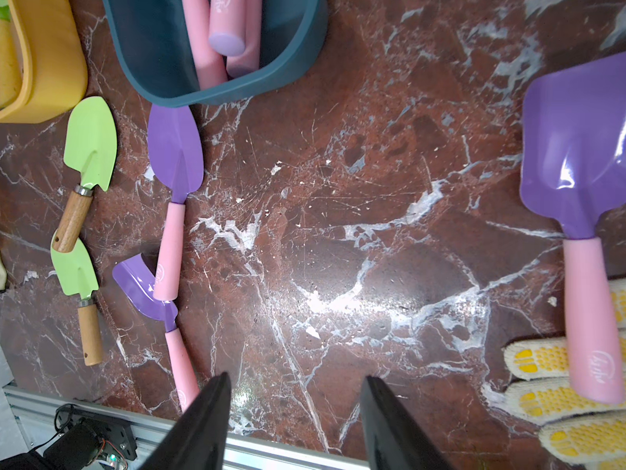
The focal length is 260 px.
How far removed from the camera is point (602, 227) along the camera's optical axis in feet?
0.643

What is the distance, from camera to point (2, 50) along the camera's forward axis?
283mm

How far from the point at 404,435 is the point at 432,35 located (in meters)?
0.228

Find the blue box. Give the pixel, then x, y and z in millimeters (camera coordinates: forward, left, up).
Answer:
(154, 62), at (214, 135, 136)

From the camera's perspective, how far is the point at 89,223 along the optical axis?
0.343 m

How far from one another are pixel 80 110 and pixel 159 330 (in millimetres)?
274

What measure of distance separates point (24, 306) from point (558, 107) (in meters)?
0.755

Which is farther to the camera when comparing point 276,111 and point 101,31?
point 101,31

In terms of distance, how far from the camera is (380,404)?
78 mm

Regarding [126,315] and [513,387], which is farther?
[126,315]

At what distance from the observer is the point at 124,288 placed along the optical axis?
1.048 ft

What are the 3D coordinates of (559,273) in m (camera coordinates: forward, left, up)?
(0.209, -0.181, -0.026)

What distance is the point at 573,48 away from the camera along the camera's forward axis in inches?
7.02

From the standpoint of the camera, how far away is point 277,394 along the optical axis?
0.315 metres

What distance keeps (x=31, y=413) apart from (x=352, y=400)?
0.739m

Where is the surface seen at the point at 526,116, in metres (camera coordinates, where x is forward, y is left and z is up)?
(0.172, -0.130, 0.068)

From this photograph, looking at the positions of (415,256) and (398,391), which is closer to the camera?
(415,256)

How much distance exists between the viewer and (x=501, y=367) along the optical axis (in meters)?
0.236
